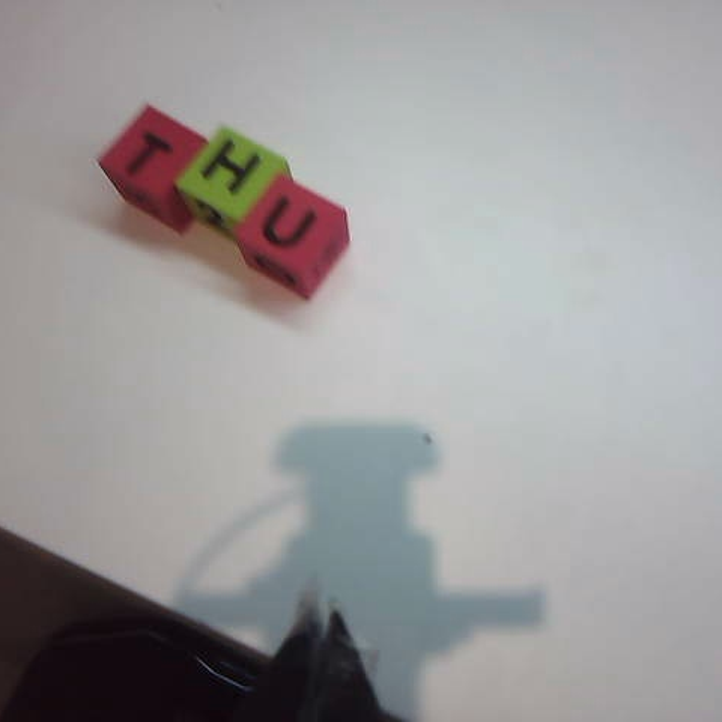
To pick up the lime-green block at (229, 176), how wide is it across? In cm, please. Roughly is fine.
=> 6 cm
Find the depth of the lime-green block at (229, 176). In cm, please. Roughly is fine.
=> 42 cm
